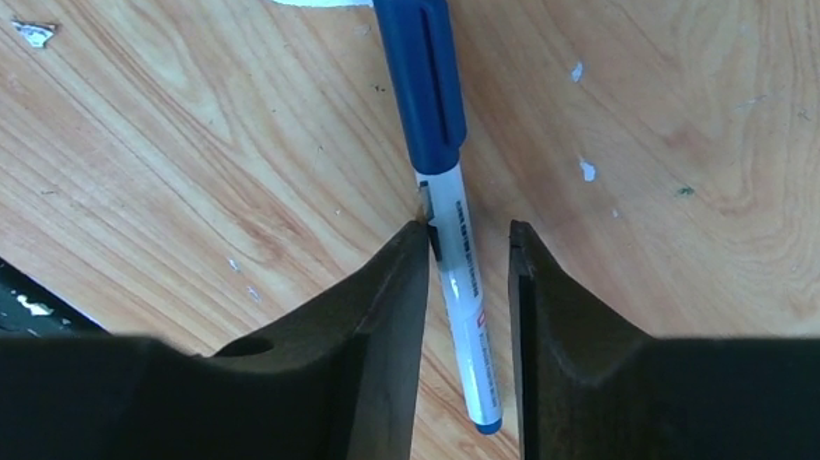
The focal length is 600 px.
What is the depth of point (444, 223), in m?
0.139
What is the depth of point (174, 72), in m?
0.124
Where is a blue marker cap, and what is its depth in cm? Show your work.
Pixel: (409, 4)
Opposite edges: (390, 77), (456, 61)
Apparent span = √((456 − 390)² + (77 − 61)²) = 68 px
Actual span ≈ 1.3 cm
Distance from the camera = focal length × actual span / apparent span = 600 × 1.3 / 68 = 11.5 cm
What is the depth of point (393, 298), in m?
0.097
